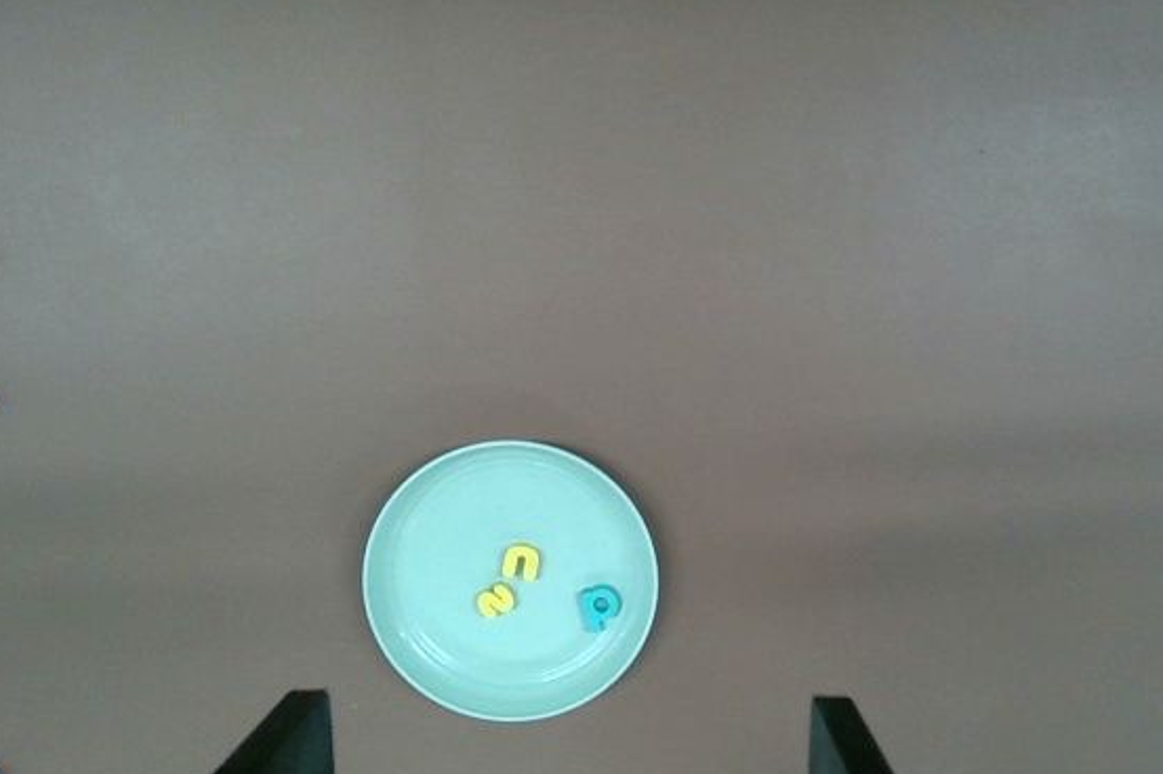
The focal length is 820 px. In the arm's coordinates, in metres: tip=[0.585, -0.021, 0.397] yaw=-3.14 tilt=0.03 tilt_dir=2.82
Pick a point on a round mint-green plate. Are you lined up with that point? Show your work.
Round mint-green plate: pixel (503, 636)
Where the gripper would land: (596, 433)
Gap right in the image ≈ -0.067 m
Gap up in the image ≈ -0.143 m
Image right, in the arm's axes = (cos(yaw), sin(yaw)) = (cos(-3.14), sin(-3.14)) = (-1.000, -0.002)
Image up, in the arm's axes = (-sin(yaw), cos(yaw)) = (0.002, -1.000)
Move = gap right × image right + gap up × image up = -0.067 × (-1.000, -0.002) + (-0.143) × (0.002, -1.000) = (0.067, 0.143) m
Target = tip + move = (0.585, -0.021) + (0.067, 0.143) = (0.652, 0.122) m
Length of the move = √(0.067² + 0.143²) = 0.158 m
Lined up (within 0.02 m)? 0.158 ≥ 0.02, so no
